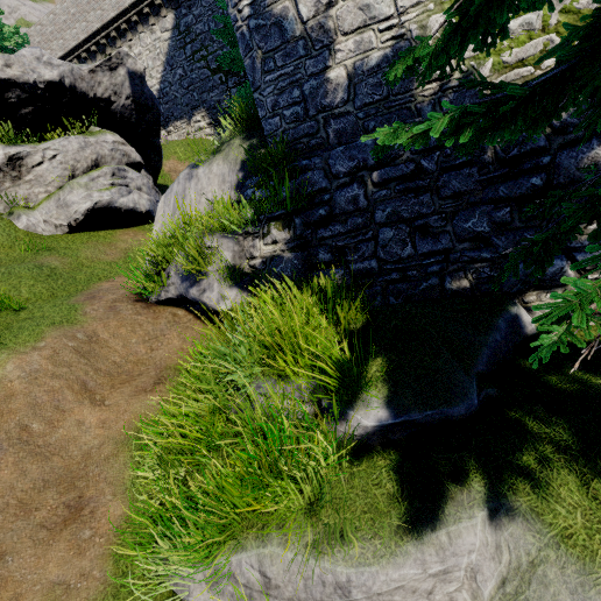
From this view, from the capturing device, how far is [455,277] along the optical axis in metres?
5.20

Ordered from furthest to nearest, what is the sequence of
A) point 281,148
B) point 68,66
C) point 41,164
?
1. point 68,66
2. point 41,164
3. point 281,148

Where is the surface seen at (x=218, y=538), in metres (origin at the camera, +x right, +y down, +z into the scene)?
(-0.65, 1.93, 3.22)

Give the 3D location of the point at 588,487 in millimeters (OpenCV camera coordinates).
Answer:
(2374, 1525, 2991)

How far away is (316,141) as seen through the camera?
20.5ft

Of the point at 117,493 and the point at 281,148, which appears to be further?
the point at 281,148

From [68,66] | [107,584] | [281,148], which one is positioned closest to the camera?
[107,584]

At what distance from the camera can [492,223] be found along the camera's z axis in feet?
16.1

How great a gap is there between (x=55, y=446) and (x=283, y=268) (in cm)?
382

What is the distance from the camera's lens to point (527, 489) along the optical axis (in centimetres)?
310

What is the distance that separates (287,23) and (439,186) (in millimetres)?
3665

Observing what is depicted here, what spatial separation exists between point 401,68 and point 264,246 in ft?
12.3

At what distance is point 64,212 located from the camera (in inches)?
430

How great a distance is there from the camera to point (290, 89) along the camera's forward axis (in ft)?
20.1

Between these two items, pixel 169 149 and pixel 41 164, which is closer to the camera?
pixel 41 164

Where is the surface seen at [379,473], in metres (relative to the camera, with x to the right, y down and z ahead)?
(0.74, 1.58, 3.50)

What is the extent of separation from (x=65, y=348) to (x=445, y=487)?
5.71 metres

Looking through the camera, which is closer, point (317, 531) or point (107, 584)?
point (317, 531)

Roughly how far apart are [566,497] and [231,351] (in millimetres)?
3469

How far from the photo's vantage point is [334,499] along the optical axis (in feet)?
11.3

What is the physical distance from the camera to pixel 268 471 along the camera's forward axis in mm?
3228

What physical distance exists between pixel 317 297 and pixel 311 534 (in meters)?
2.72

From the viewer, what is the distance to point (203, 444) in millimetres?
4518
